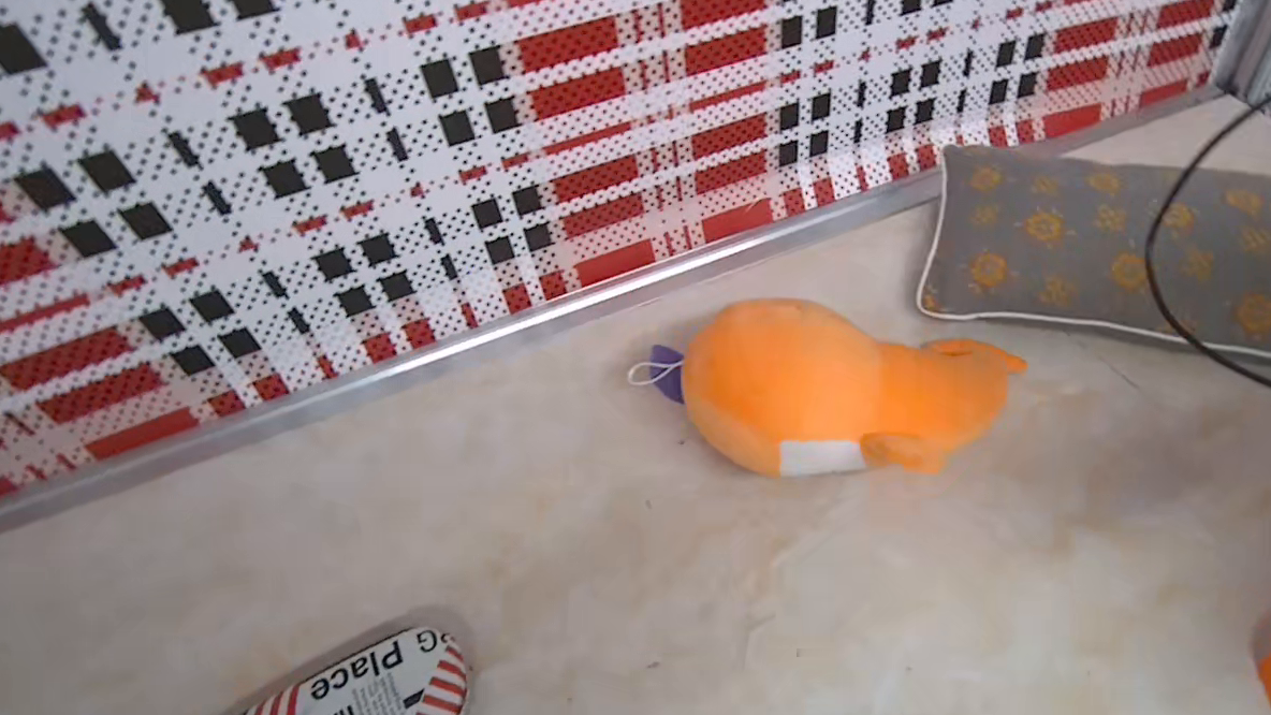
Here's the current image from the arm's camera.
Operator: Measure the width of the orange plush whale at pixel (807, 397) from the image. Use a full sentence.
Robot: The width of the orange plush whale at pixel (807, 397) is 78mm.
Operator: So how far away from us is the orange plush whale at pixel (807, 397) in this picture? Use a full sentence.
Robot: The orange plush whale at pixel (807, 397) has a depth from the camera of 398mm.
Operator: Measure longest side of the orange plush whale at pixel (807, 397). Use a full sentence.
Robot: Measured end to end, the orange plush whale at pixel (807, 397) is approximately 184mm.
